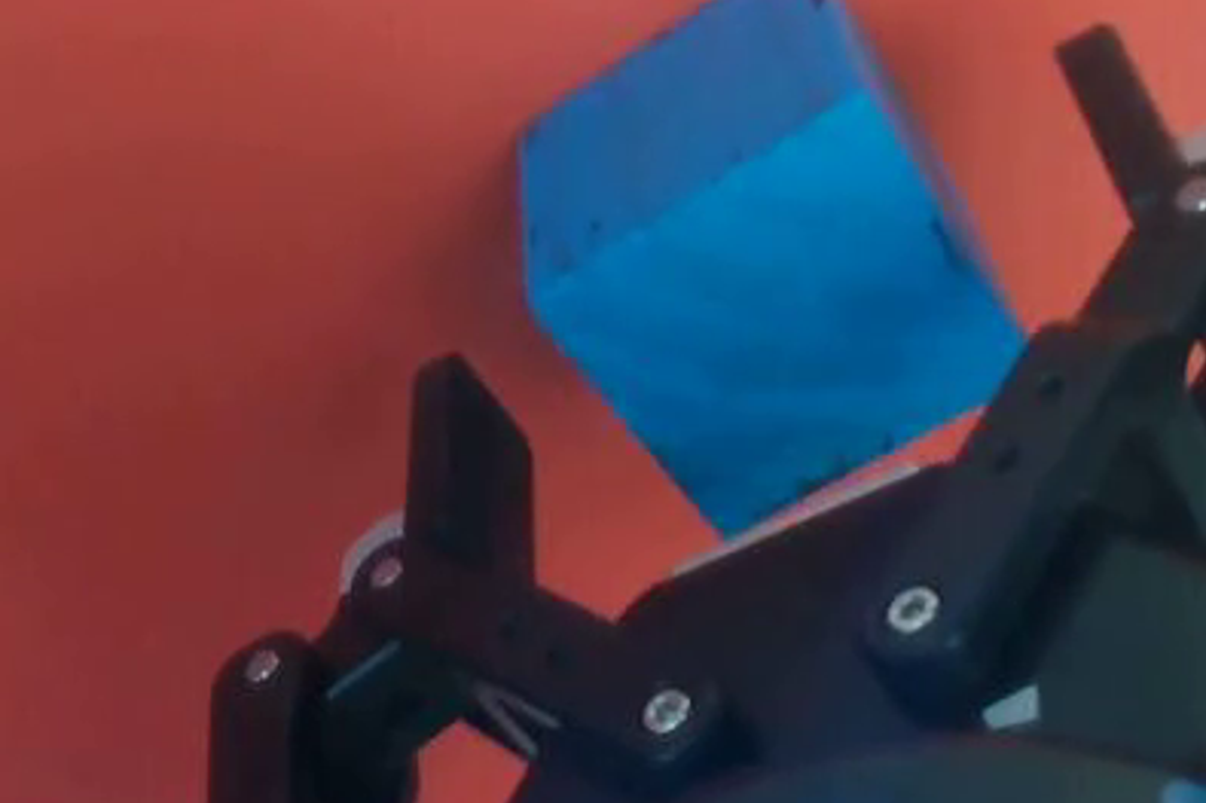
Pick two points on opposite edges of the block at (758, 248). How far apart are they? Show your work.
Real size ≈ 5.0 cm
Opposite edges: (571, 356), (926, 152)
Apparent size = √((926 - 571)² + (356 - 152)²) = 409 px
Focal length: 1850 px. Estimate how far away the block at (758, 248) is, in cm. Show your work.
Distance from the camera = focal length · real size / apparent size = 1850 · 5.0 / 409 = 22.6 cm
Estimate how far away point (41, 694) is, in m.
0.337
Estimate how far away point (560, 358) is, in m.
0.295
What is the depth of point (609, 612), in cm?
32.8
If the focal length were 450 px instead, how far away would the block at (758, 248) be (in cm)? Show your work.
Distance from the camera = focal length · real size / apparent size = 450 · 5.0 / 409 = 5.5 cm
